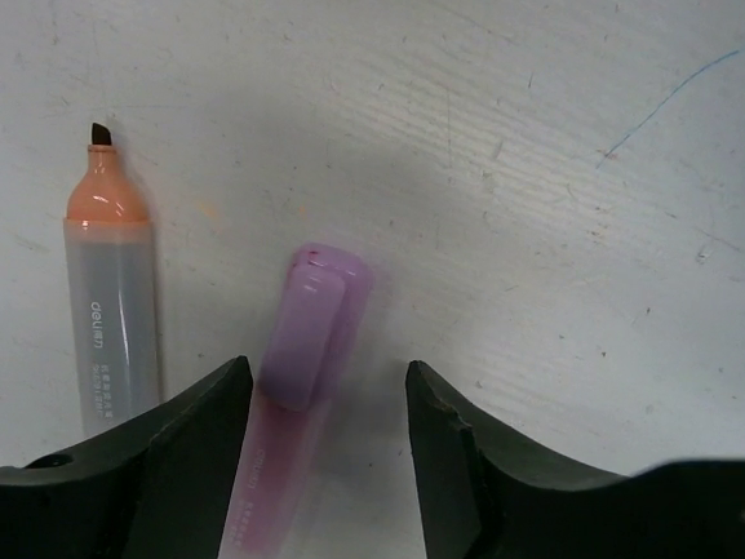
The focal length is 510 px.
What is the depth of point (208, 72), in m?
0.137
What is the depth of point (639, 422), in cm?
15.7
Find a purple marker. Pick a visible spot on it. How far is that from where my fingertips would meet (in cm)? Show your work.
Where the fingertips would meet: pixel (327, 373), depth ≈ 14.9 cm
Purple marker: pixel (327, 291), depth ≈ 13.9 cm
Ahead = object depth - fingertip depth = 13.9 - 14.9 = -1.0 cm
Right of the fingertips ≈ 0.0 cm
Down from the fingertips ≈ -2.4 cm
Total distance = sqrt(ahead^2 + right^2 + down^2) = sqrt((-1.0)^2 + 0.0^2 + (-2.4)^2) = 2.6 cm
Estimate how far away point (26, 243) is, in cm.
15.3
